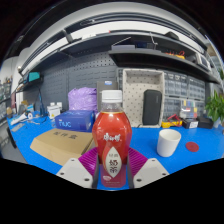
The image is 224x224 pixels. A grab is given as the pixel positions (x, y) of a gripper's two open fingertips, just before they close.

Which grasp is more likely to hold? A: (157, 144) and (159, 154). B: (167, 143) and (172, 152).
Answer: B

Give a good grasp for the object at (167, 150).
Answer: [[156, 141], [178, 147]]

